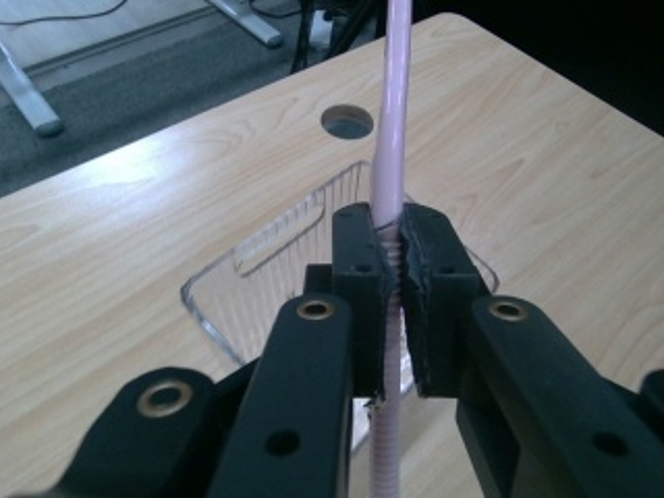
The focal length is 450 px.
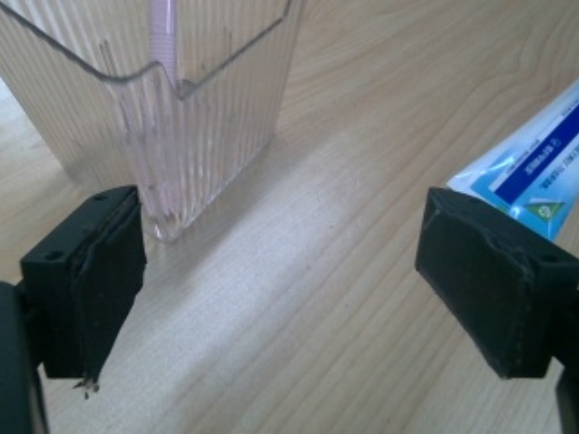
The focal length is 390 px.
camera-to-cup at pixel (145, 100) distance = 4.7 in.
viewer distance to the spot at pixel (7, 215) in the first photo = 13.2 in.
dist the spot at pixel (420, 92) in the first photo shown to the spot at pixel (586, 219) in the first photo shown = 7.8 in.
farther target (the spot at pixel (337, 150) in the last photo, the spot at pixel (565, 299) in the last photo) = The spot at pixel (337, 150) in the last photo.
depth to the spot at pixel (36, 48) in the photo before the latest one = 56.7 in.
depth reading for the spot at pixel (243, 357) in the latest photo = 6.7 in.
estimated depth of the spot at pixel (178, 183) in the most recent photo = 6.6 in.
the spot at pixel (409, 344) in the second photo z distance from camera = 7.3 in.
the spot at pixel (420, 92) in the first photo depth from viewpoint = 17.6 in.
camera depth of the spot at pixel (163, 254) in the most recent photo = 7.4 in.
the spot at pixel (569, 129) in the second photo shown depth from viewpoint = 9.3 in.
